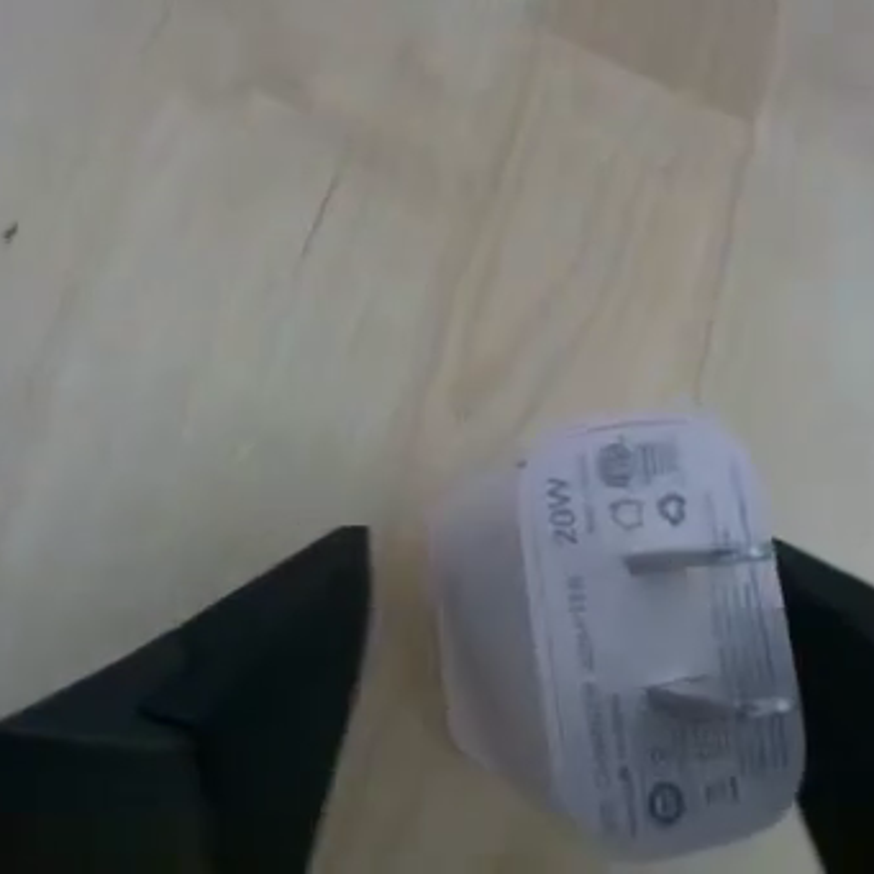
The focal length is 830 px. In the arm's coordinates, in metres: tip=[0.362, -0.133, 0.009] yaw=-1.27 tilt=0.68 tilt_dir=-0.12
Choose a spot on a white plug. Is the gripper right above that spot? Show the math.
White plug: pixel (631, 626)
Where the gripper would land: (548, 565)
Offset right in the image: about -0.005 m (as if seen from straight overhead; perspective puts the point's pixel right of the landing spot)
Offset up in the image: about -0.008 m
Image right, in the arm's axes = (cos(yaw), sin(yaw)) = (cos(-1.27), sin(-1.27)) = (0.296, -0.955)
Image up, in the arm's axes = (-sin(yaw), cos(yaw)) = (0.955, 0.296)
Move = offset right * image right + offset up * image up = -0.005 * (0.296, -0.955) + (-0.008) * (0.955, 0.296) = (-0.009, 0.002) m
New position = tip + move = (0.362, -0.133) + (-0.009, 0.002) = (0.353, -0.131) m
Length of the move = sqrt((-0.009)^2 + 0.002^2) = 0.009 m
Lined up (within 0.02 m)? 0.009 < 0.02, so yes
